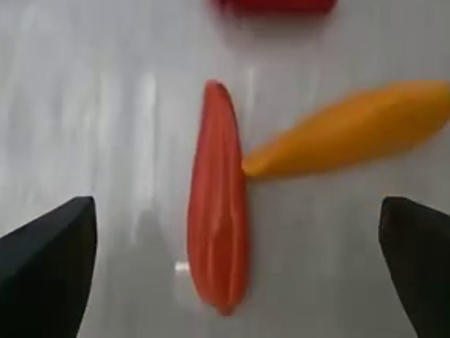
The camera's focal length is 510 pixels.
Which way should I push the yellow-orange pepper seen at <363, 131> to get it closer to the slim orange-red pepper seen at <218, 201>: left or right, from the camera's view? left
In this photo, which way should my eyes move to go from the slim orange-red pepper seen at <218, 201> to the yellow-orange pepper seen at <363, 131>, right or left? right
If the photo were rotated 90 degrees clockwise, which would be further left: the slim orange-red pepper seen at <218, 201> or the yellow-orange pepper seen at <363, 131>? the slim orange-red pepper
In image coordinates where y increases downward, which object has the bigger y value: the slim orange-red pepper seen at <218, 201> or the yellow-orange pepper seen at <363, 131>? the slim orange-red pepper
